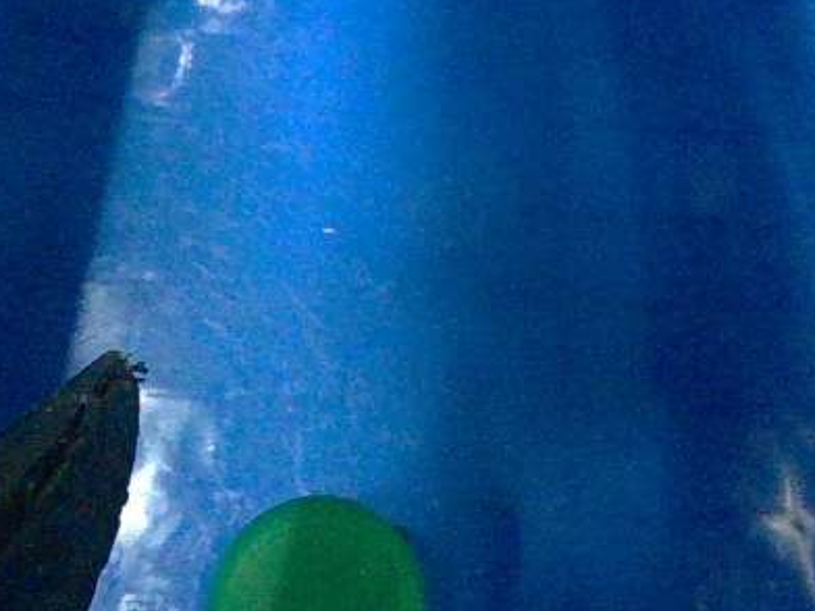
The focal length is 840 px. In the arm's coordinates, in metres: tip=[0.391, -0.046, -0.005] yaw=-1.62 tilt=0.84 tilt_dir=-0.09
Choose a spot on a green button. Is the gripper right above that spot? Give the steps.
Green button: pixel (319, 587)
Spot straight below the gripper: (419, 429)
Error right in the picture ≈ -0.022 m
Error up in the picture ≈ -0.029 m
Picture right, in the arm's axes = (cos(yaw), sin(yaw)) = (cos(-1.62), sin(-1.62)) = (-0.049, -0.999)
Picture up, in the arm's axes = (-sin(yaw), cos(yaw)) = (0.999, -0.049)
Move = error right × picture right + error up × picture up = -0.022 × (-0.049, -0.999) + (-0.029) × (0.999, -0.049) = (-0.028, 0.023) m
Target = tip + move = (0.391, -0.046) + (-0.028, 0.023) = (0.363, -0.023) m
Length of the move = √((-0.028)² + 0.023²) = 0.036 m
Lined up (within 0.02 m)? 0.036 ≥ 0.02, so no
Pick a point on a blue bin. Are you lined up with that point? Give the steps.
Blue bin: pixel (516, 96)
Spot straight below the gripper: (419, 429)
Error right in the picture ≈ 0.034 m
Error up in the picture ≈ 0.116 m
Picture right, in the arm's axes = (cos(yaw), sin(yaw)) = (cos(-1.62), sin(-1.62)) = (-0.049, -0.999)
Picture up, in the arm's axes = (-sin(yaw), cos(yaw)) = (0.999, -0.049)
Move = error right × picture right + error up × picture up = 0.034 × (-0.049, -0.999) + 0.116 × (0.999, -0.049) = (0.114, -0.040) m
Target = tip + move = (0.391, -0.046) + (0.114, -0.040) = (0.505, -0.086) m
Length of the move = √(0.114² + (-0.040)²) = 0.121 m
Lined up (within 0.02 m)? 0.121 ≥ 0.02, so no
